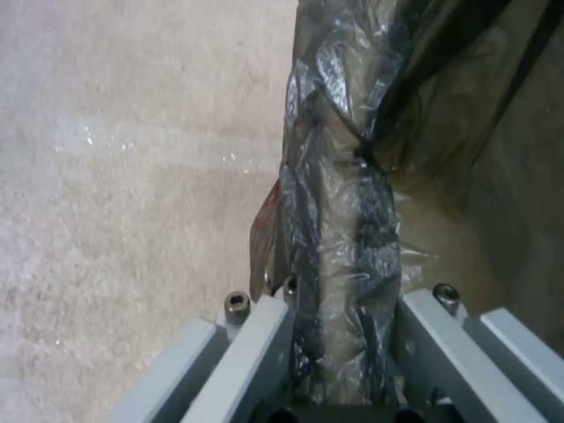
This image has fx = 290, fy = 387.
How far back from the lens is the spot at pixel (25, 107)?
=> approx. 0.343 meters
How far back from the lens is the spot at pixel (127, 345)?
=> approx. 0.289 meters
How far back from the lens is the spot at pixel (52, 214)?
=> approx. 0.312 meters
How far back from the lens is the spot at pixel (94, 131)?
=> approx. 0.354 meters
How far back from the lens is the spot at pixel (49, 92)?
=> approx. 0.357 meters
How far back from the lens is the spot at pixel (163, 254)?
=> approx. 0.324 meters
